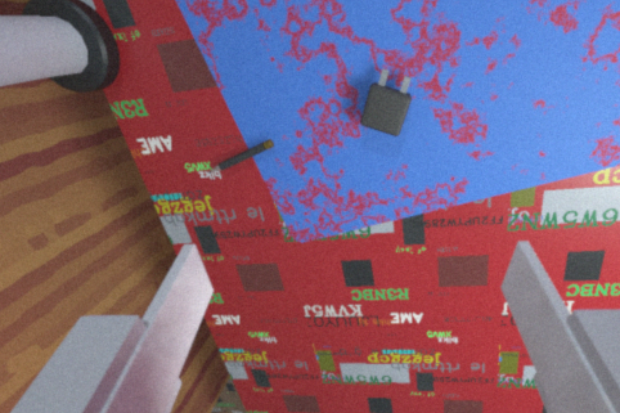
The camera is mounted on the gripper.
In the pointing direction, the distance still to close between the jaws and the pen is 27.4cm.
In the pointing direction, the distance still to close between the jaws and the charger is 24.8cm.
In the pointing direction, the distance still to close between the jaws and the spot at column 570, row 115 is 24.5cm.
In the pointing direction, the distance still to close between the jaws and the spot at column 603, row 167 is 22.9cm.
